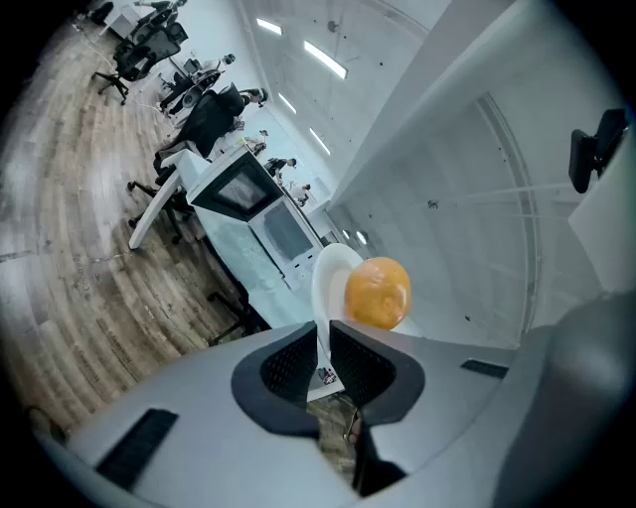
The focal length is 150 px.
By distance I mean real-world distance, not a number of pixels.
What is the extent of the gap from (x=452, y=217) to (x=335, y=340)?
294.0 cm

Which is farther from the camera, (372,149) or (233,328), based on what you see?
(372,149)

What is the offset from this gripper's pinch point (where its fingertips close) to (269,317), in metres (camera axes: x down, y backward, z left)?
(0.224, -0.466, 0.212)

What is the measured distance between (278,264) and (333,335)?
0.66 metres

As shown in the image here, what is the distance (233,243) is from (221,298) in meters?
0.78

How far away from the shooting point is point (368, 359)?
0.224 feet

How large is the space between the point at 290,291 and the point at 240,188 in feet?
1.65

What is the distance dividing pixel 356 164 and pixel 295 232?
2003mm

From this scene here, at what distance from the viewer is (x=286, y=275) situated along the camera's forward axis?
0.72m

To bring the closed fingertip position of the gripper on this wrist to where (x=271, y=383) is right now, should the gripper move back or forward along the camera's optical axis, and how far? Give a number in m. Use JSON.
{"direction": "back", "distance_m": 0.050}

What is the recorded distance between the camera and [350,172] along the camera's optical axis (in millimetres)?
2485

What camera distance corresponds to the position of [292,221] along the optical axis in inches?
28.09

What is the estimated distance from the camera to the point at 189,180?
20.06 inches

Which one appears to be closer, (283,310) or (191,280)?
(283,310)

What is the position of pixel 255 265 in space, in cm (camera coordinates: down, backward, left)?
(6.0, -57.0, 25.1)

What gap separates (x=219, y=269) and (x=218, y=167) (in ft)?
4.09

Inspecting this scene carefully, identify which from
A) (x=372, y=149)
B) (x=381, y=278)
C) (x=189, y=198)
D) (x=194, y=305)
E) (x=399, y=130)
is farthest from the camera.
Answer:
(x=372, y=149)

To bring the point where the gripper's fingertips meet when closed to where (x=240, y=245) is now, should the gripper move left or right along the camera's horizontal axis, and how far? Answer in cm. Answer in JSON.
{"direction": "left", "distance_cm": 31.4}

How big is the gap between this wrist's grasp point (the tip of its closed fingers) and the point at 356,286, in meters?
0.04

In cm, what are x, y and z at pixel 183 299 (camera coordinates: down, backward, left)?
(33.5, -79.5, 92.9)

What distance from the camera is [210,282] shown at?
1105 mm

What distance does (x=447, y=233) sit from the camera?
2.23m

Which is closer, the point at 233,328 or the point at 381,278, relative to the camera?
the point at 381,278

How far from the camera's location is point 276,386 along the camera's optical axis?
0.06 meters

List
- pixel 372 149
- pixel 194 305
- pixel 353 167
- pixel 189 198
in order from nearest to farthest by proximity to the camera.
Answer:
1. pixel 189 198
2. pixel 194 305
3. pixel 372 149
4. pixel 353 167

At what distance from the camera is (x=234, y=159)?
1.076 ft

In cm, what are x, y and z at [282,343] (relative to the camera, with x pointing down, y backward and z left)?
(5.2, -7.4, 2.0)
